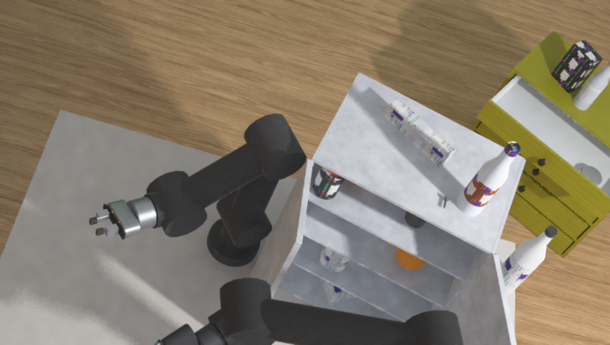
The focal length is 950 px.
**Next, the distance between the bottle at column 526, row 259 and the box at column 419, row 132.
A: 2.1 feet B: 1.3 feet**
A: 2.1 feet

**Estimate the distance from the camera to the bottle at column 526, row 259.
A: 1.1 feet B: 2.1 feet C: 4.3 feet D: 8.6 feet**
D: 8.6 feet

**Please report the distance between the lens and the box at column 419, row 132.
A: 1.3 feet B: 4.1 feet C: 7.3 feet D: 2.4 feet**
C: 7.3 feet

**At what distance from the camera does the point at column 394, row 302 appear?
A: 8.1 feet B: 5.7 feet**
A: 8.1 feet

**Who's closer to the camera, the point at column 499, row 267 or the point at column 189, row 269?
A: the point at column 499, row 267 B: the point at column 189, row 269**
A: the point at column 499, row 267

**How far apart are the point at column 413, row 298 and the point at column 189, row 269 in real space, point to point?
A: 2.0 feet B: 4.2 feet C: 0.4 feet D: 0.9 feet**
A: 2.0 feet

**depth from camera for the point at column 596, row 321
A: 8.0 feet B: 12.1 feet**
B: 12.1 feet

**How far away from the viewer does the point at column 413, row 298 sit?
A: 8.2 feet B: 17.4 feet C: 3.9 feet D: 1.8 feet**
A: 8.2 feet

